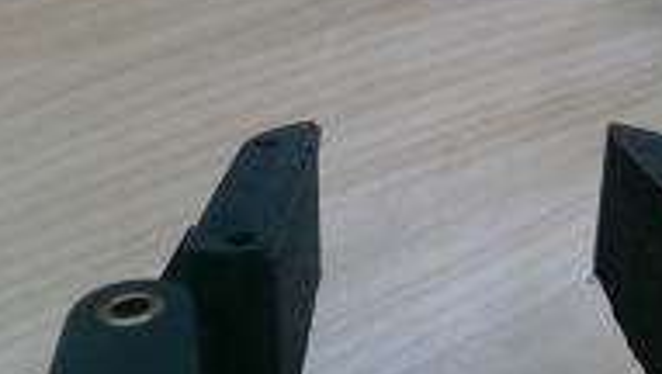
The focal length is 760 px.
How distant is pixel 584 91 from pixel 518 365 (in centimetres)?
8.6

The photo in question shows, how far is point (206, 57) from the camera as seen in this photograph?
0.200m

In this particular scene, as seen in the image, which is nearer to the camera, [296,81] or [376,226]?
[376,226]

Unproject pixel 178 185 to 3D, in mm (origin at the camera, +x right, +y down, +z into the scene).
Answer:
(-33, -1, 169)

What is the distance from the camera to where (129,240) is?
0.521 feet

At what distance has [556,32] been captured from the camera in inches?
8.30

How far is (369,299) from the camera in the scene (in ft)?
0.489

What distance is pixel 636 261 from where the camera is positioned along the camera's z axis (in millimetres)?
89

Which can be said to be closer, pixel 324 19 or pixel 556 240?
pixel 556 240

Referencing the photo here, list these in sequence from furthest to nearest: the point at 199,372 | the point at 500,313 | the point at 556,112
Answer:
1. the point at 556,112
2. the point at 500,313
3. the point at 199,372

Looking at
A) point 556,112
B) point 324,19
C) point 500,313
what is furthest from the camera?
point 324,19

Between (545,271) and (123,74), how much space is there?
0.115 m

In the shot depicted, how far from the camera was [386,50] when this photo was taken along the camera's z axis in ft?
0.669

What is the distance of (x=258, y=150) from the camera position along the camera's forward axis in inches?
3.73

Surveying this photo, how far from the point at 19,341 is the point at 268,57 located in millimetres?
94

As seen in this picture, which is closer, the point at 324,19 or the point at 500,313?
the point at 500,313

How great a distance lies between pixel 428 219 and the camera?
0.163 metres

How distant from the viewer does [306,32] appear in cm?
20.8

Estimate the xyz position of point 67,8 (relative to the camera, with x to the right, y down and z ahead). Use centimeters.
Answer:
(-7.3, -5.0, 21.4)

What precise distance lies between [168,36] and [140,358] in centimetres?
15.6

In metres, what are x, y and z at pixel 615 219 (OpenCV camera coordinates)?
(0.037, 0.004, 0.096)

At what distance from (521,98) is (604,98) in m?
0.022

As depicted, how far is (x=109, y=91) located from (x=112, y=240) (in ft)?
0.157
